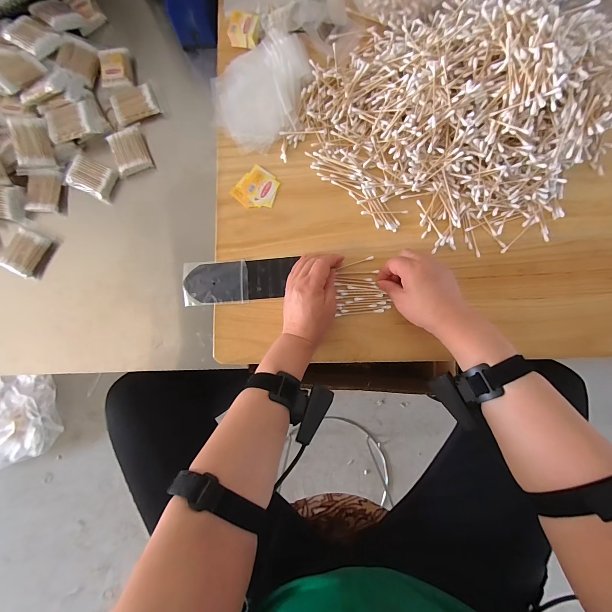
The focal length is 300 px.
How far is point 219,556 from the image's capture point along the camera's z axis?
227 mm

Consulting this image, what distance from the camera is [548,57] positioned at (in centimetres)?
32.5

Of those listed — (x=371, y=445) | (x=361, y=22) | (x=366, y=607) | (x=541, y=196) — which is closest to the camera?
(x=366, y=607)

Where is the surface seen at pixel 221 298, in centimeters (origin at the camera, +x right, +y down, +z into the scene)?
(-12.9, -1.1, 45.3)

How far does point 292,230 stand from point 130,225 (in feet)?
0.997

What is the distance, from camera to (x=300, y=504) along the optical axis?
0.500 meters

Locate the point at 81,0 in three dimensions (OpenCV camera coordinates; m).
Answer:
(-0.414, -0.563, 0.551)

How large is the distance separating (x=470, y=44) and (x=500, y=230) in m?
0.237

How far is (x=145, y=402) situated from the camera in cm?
49.6

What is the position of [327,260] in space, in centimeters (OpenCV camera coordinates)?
(2.9, -6.1, 39.9)

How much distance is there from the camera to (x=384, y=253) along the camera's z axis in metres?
0.445

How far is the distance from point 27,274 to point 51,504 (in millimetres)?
823

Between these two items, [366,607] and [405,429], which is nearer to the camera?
[366,607]

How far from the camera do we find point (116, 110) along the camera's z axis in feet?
1.746

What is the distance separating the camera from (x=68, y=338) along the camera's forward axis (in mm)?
509

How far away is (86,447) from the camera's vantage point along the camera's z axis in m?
0.936

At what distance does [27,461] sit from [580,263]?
4.777ft

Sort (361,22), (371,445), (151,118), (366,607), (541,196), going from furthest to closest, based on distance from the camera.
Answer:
(371,445), (151,118), (361,22), (541,196), (366,607)

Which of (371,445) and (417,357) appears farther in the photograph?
(371,445)

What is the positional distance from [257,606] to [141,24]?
1037 mm

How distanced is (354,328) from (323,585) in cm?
29.9

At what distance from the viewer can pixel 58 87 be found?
1.599ft

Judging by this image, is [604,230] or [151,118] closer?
[604,230]
